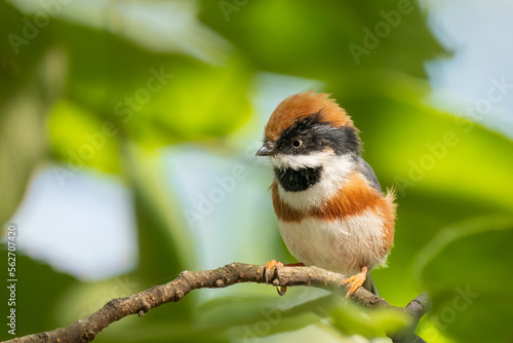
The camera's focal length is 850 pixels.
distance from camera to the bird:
9.9in
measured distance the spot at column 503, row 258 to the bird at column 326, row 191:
4.4in
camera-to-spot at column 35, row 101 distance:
9.1in
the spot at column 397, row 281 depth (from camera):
7.9in
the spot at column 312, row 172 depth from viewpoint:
9.8in
